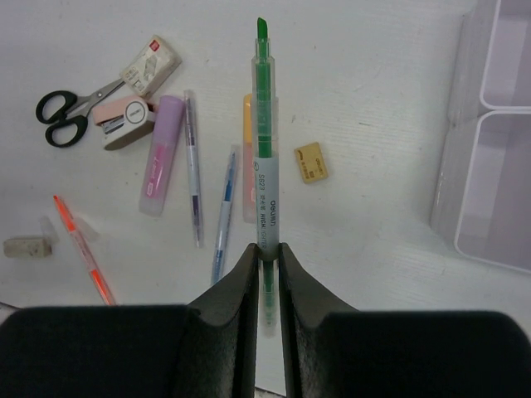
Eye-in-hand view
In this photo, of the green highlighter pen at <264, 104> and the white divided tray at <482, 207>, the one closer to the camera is the green highlighter pen.
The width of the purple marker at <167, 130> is 0.02 m.
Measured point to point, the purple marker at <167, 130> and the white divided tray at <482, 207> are 0.29 m apart.
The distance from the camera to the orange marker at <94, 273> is 0.35 m.
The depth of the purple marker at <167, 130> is 0.31 m.
